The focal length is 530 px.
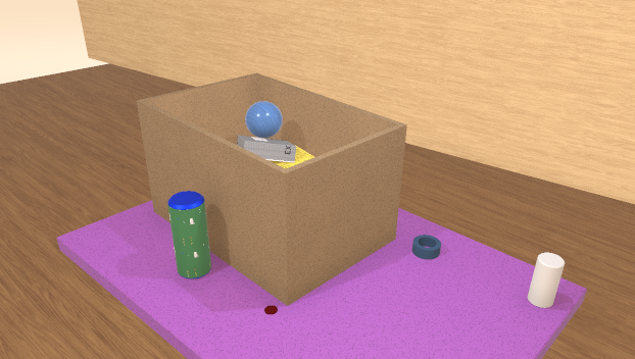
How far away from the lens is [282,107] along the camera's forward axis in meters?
1.052

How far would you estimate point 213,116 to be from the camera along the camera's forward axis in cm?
104.1

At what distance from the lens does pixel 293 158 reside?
933mm

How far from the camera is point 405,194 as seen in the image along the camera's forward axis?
9.607 ft

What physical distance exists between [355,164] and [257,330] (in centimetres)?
27.7

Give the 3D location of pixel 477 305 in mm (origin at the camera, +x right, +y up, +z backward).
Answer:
(243, -192, -792)

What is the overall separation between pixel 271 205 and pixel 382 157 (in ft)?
0.673

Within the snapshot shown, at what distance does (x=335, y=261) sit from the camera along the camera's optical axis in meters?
0.840

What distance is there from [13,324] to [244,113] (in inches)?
58.39

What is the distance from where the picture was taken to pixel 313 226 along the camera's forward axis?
2.526 feet

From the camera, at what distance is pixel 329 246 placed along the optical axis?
81.4 cm

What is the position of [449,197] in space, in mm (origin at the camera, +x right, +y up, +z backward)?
(730, -98, -2903)

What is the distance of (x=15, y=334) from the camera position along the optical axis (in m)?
1.955

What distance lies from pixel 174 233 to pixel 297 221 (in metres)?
0.202

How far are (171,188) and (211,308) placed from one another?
0.841ft

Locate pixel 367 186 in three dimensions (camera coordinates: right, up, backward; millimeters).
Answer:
(78, -10, -831)

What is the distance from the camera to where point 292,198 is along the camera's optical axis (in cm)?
71.6
